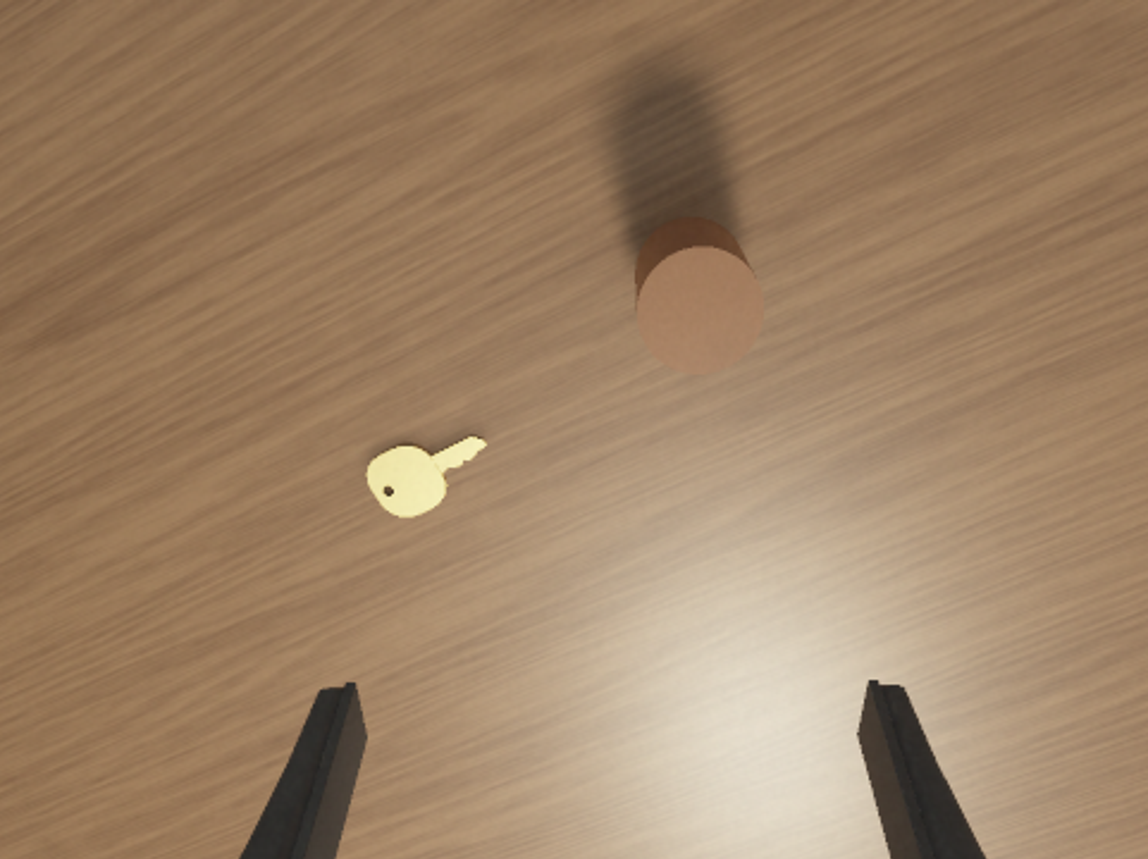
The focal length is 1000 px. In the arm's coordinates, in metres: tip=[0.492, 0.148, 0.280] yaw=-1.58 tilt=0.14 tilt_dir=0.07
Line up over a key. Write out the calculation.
Key: pixel (416, 473)
Where the gripper would land: (619, 299)
Offset right in the image ≈ -0.069 m
Offset up in the image ≈ -0.059 m
Image right, in the arm's axes = (cos(yaw), sin(yaw)) = (cos(-1.58), sin(-1.58)) = (-0.009, -1.000)
Image up, in the arm's axes = (-sin(yaw), cos(yaw)) = (1.000, -0.009)
Move = offset right × image right + offset up × image up = -0.069 × (-0.009, -1.000) + (-0.059) × (1.000, -0.009) = (-0.058, 0.070) m
New position = tip + move = (0.492, 0.148) + (-0.058, 0.070) = (0.434, 0.218) m
Length of the move = √((-0.058)² + 0.070²) = 0.091 m
Lined up before moving (within 0.02 m)? 0.091 ≥ 0.02, so no
